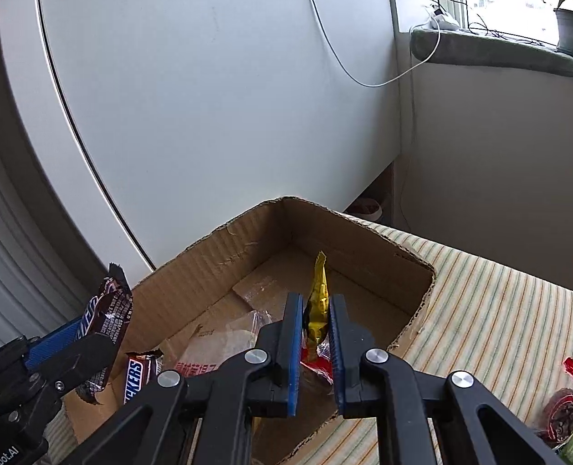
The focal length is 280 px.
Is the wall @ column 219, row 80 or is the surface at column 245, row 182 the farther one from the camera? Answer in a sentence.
The surface at column 245, row 182, it's more distant.
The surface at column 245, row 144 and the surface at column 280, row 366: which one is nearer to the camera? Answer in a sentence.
The surface at column 280, row 366 is closer to the camera.
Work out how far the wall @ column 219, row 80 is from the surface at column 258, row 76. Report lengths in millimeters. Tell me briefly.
approx 57 mm
